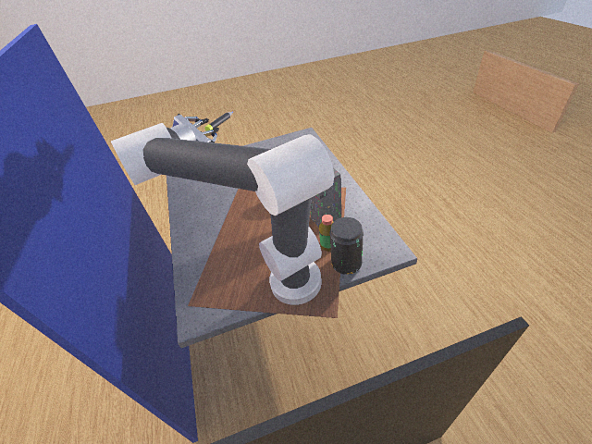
farther item, the bottle at (x=326, y=232) vs the spot at pixel (x=296, y=269) ... the bottle at (x=326, y=232)
farther item, the spot at pixel (x=376, y=183) vs the spot at pixel (x=328, y=251) ... the spot at pixel (x=376, y=183)
farther item, the jar at (x=346, y=245) vs the spot at pixel (x=288, y=239) ... the jar at (x=346, y=245)
